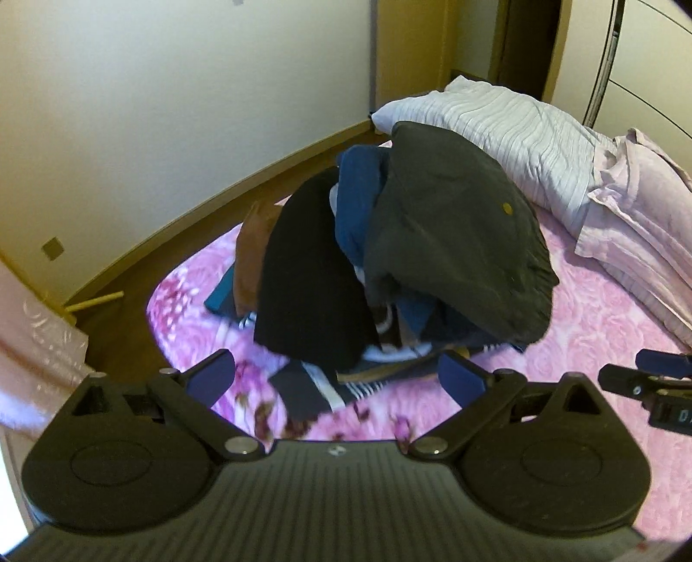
How far into the scene is the spot at pixel column 138, row 352, counting from the camera, in inches? Round it.
Answer:
It's roughly 39 in from the lens.
What depth does the camera see the spot at pixel column 564, row 201 at, in inches? Round it.
Answer:
Depth: 23 in.
Looking at this photo, what's the depth of the spot at pixel column 386, row 283, in inches? Round it.
Answer:
It's about 12 in away.
Which is farther away in this picture, the spot at pixel column 90, row 406 or the spot at pixel column 253, row 187?
Answer:
The more distant is the spot at pixel column 253, row 187.
